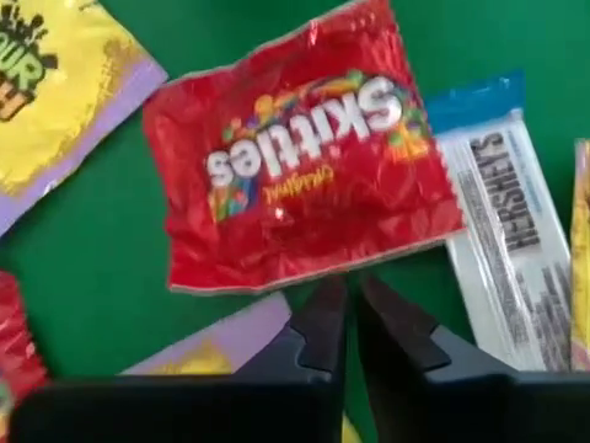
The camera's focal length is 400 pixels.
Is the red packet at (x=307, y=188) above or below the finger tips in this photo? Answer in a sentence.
In the photo, the red packet at (x=307, y=188) is above the finger tips.
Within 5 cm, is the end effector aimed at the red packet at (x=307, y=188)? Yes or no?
yes
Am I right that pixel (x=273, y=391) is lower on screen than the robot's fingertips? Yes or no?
Yes.
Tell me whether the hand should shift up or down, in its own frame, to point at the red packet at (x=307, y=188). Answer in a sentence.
In gripper coordinates, pointing straight at the red packet at (x=307, y=188) requires the gripper to move up.
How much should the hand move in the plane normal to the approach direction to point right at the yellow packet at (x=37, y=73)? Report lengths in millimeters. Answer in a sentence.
The sideways and vertical offset from the gripper's axis to the yellow packet at (x=37, y=73) is 105 mm to the left and 56 mm up.
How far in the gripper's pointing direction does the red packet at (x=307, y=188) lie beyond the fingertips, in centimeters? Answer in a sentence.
Ignoring sideways offset, the red packet at (x=307, y=188) is ahead of the fingertips along the tool axis by 0.7 cm.
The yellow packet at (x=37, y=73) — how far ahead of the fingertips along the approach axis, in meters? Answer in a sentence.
The yellow packet at (x=37, y=73) lies ahead of the gripper tips, along the gripper axis, by 0.047 m.
